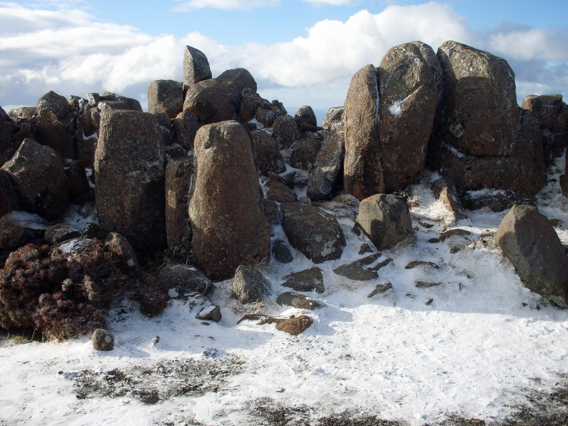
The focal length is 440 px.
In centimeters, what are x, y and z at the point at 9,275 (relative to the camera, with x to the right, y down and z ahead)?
(-503, 114, 801)

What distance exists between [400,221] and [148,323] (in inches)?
228

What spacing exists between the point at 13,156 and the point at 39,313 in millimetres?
5349

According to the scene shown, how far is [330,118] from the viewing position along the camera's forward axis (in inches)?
695

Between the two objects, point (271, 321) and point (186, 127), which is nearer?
point (271, 321)

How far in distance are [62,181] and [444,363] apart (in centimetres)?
973

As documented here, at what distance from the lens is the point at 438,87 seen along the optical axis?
39.1 feet

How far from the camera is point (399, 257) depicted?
9.60 meters

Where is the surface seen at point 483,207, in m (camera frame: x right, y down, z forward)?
(5.01, -0.13, 10.96)

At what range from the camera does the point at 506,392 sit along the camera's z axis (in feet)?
18.9

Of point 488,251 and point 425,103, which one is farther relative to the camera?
point 425,103

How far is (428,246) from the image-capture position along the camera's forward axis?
9.85m

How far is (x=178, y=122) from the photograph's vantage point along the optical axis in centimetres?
1398

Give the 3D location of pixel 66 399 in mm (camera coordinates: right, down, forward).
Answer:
(-2840, 2430, 5707)

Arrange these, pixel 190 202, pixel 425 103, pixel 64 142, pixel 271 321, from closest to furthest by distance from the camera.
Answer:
pixel 271 321 → pixel 190 202 → pixel 425 103 → pixel 64 142

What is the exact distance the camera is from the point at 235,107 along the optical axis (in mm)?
15836

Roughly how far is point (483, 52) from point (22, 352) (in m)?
12.4

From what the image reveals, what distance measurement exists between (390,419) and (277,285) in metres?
4.07

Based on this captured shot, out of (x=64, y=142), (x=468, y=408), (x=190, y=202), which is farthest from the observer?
(x=64, y=142)

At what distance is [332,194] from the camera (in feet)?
41.4

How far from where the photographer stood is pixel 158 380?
6.16 m

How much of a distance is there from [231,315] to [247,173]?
298 cm
